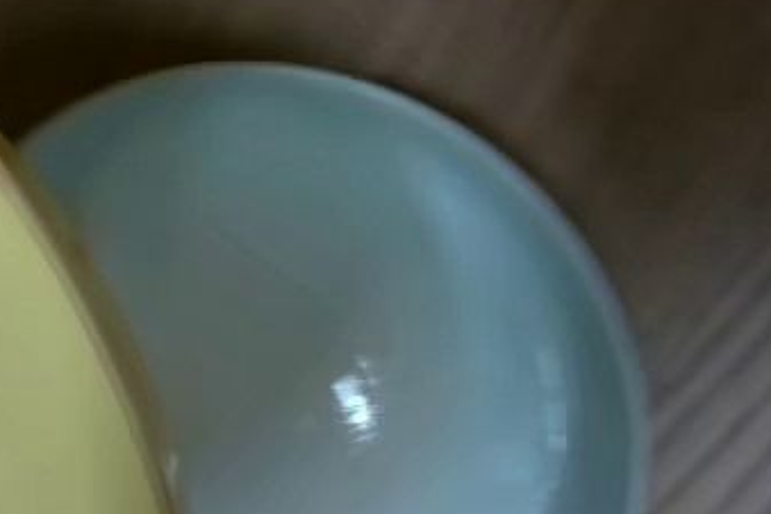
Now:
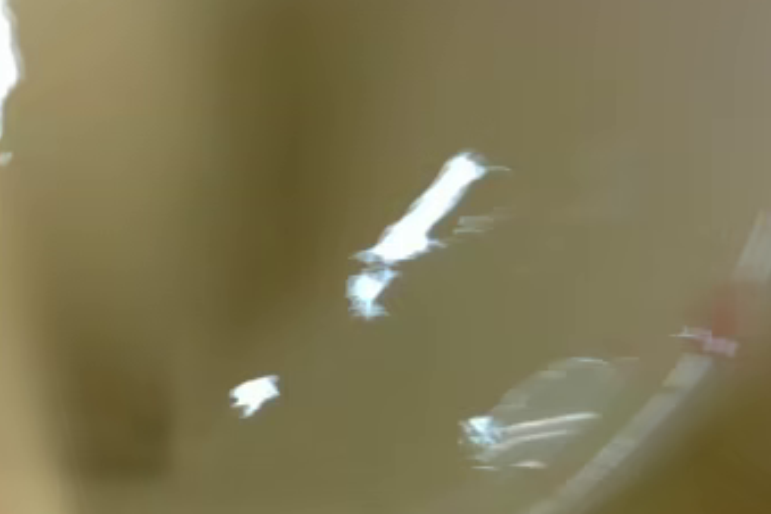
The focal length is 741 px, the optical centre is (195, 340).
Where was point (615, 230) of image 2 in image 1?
[403, 358]
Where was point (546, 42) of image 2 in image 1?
[325, 274]
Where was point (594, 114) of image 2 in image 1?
[365, 302]
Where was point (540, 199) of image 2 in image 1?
[355, 350]
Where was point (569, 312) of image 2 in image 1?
[397, 408]
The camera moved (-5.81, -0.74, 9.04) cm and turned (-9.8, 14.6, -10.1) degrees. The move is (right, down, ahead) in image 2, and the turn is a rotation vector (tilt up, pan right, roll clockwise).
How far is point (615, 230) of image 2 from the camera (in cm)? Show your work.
Same point in image 1: (403, 358)
Lens distortion: small
Corrected for the turn = (403, 358) rotated by (9.8, -14.6, 10.1) degrees = (215, 251)
Disparity in x = 215 − 615 = -400 px
Pixels from centre = 215 − 195 = 20 px
Depth = (focal length × move right − pixels from centre × move ahead) ÷ disparity = (741 × (-5.81) − 20 × 9.04) ÷ (-400) = (-4305.21 − 180.8) ÷ (-400) = -4486.01 ÷ (-400) = 11.2 cm
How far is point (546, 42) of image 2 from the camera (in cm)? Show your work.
Same point in image 1: (325, 274)
Lens distortion: small
Corrected for the turn = (325, 274) rotated by (9.8, -14.6, 10.1) degrees = (157, 153)
Disparity in x = 157 − 546 = -389 px
Pixels from centre = 157 − 195 = -38 px
Depth = (focal length × move right − pixels from centre × move ahead) ÷ disparity = (741 × (-5.81) − (-38) × 9.04) ÷ (-389) = (-4305.21 − (-343.52)) ÷ (-389) = -3961.69 ÷ (-389) = 10.2 cm
